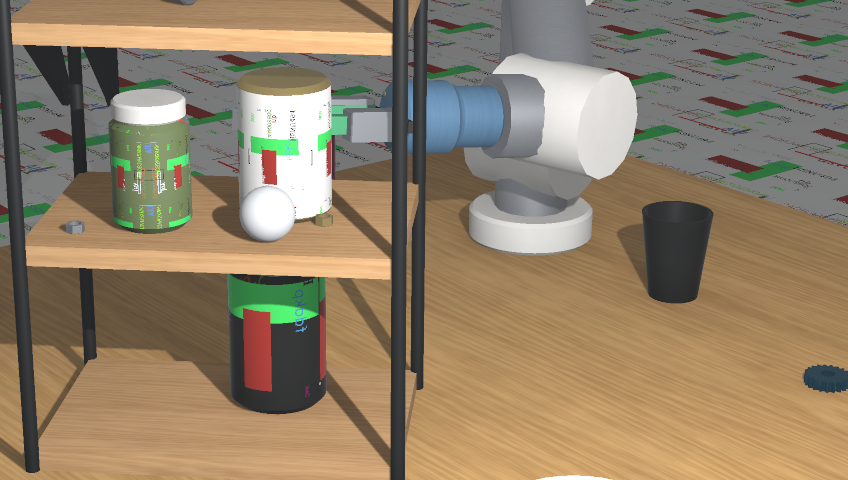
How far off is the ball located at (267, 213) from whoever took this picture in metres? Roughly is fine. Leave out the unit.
1.4
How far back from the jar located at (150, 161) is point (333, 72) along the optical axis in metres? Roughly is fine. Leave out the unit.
3.7
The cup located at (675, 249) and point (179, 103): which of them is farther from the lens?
cup located at (675, 249)
